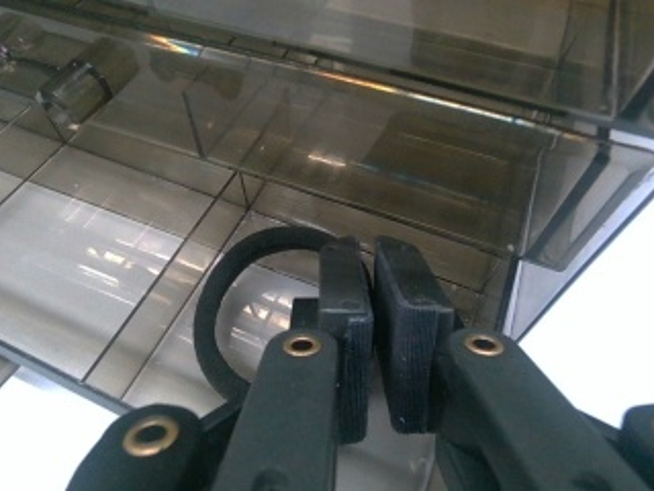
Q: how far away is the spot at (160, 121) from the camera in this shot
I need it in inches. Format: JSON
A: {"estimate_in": 3.8}
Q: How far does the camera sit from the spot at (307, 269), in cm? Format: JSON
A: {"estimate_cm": 11.7}
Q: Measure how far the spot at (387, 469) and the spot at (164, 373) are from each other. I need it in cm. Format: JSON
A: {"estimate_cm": 5.6}
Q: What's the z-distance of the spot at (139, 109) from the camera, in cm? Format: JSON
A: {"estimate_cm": 9.5}
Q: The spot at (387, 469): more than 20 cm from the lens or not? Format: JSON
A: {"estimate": false}
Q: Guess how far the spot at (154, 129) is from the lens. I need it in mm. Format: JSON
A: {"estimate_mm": 99}
